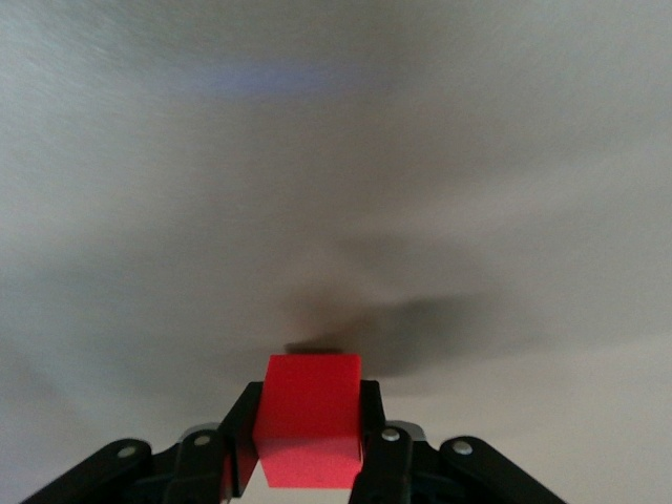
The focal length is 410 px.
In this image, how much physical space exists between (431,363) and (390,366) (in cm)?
1.7

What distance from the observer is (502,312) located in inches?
5.76

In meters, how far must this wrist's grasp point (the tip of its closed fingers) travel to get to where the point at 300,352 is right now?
0.020

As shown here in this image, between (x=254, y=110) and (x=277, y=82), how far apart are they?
0.033 ft

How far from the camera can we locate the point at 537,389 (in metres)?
0.169

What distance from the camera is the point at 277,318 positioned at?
0.156 metres

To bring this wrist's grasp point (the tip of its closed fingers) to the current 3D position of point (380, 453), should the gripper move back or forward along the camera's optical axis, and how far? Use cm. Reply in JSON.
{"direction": "back", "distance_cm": 5.7}

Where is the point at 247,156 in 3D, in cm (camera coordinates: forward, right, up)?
(11.8, -2.7, 2.8)

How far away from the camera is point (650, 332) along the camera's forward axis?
147 millimetres

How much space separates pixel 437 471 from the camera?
107mm

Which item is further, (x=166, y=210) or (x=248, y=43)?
(x=166, y=210)

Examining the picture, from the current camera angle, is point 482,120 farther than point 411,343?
No

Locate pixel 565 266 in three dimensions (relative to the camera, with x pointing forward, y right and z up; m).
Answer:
(0.133, 0.075, -0.004)

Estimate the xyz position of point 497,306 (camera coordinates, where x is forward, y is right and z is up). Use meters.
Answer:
(0.145, 0.057, -0.019)

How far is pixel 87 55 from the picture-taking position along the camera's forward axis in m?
0.105

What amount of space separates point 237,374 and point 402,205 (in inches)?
4.19

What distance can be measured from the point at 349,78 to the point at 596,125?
2.63 inches

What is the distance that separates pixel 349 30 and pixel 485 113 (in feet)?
0.135

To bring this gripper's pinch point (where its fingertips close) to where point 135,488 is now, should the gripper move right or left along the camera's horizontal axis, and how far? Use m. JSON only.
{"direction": "left", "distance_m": 0.040}

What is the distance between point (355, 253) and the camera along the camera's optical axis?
136 mm

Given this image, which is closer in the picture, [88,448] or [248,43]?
[248,43]

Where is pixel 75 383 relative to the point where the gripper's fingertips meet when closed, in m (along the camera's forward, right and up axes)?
(0.025, -0.113, -0.001)

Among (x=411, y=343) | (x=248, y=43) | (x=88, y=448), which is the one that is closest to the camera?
(x=248, y=43)

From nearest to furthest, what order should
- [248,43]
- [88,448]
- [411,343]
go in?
[248,43], [411,343], [88,448]

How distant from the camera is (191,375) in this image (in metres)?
0.179

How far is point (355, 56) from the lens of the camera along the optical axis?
0.332 feet

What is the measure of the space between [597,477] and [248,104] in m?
0.240
